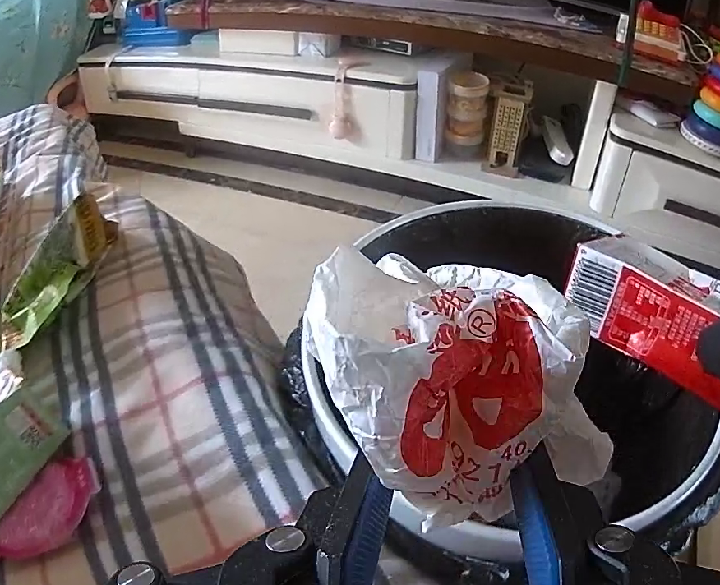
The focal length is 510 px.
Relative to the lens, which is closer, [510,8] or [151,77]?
[510,8]

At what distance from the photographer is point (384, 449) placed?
88 mm

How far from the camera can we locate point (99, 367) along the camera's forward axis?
9.07 inches

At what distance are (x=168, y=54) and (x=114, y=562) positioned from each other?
53.77 inches

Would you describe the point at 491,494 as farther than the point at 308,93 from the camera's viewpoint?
No

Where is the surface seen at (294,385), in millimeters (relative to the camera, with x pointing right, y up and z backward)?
(-31, -43, -234)

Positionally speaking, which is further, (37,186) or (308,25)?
(308,25)

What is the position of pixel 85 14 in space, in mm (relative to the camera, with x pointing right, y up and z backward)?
(-943, 903, -1305)

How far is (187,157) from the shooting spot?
138.9 centimetres

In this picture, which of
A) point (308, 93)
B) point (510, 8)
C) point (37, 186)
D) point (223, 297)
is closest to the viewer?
point (223, 297)

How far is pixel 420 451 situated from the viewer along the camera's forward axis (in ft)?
0.283

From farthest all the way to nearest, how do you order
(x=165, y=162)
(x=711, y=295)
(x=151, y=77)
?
(x=165, y=162) → (x=151, y=77) → (x=711, y=295)

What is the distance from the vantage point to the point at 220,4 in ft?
3.680

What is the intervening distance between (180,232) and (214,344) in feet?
0.412

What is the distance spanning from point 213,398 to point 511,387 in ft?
0.529

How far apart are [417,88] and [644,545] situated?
1.059 meters

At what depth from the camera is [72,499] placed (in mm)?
168

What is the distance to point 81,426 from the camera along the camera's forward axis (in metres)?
0.206

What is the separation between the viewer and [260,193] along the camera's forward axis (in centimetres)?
124.5

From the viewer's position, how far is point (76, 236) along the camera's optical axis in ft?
0.926

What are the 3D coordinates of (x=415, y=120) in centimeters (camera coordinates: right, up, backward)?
(11.1, 37.6, -105.8)

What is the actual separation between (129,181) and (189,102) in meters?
0.283

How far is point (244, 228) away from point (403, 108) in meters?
0.448
